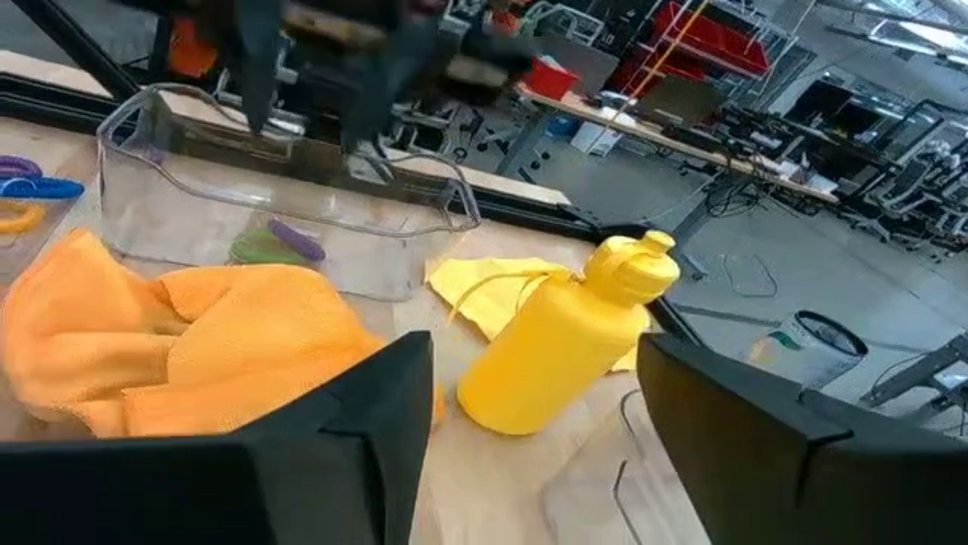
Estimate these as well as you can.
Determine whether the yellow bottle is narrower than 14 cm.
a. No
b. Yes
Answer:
b. Yes
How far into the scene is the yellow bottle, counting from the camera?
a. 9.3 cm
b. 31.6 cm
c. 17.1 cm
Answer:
b. 31.6 cm
